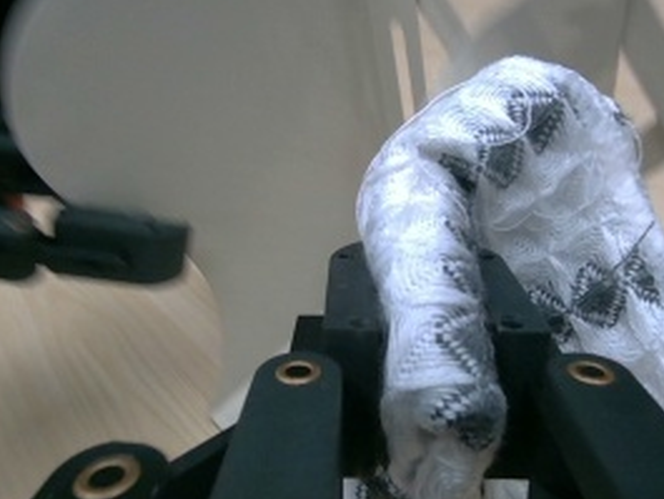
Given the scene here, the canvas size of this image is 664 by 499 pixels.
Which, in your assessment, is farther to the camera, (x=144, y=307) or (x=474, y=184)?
(x=144, y=307)

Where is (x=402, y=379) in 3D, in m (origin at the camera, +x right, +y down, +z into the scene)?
(0.009, 0.017, 0.070)

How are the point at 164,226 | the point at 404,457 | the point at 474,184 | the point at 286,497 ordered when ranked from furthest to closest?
the point at 164,226, the point at 474,184, the point at 404,457, the point at 286,497

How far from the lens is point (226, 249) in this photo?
19.6cm

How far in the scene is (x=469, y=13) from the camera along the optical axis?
499 millimetres

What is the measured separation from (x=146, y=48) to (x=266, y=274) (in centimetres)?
9.2

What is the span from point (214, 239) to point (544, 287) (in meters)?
0.120

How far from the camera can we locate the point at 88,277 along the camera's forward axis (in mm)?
171

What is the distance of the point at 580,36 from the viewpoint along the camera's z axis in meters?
0.156

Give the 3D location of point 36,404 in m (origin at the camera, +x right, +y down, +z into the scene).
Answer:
(-0.143, 0.076, 0.272)

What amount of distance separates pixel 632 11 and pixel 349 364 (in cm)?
13.8

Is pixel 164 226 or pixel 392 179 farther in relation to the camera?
pixel 164 226

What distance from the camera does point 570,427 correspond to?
6.0 cm

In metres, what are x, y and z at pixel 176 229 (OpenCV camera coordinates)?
(-0.047, -0.006, 0.168)

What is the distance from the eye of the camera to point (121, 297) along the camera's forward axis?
0.316 metres

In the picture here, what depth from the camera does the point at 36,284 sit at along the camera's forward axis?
1.125 ft

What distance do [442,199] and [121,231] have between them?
109 mm

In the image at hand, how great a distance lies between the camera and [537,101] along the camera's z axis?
0.309 feet

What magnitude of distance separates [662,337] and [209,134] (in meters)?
0.132

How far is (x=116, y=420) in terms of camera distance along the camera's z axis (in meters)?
0.253

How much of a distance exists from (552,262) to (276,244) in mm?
118

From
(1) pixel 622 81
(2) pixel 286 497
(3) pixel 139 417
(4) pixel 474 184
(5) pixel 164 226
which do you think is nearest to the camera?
(2) pixel 286 497
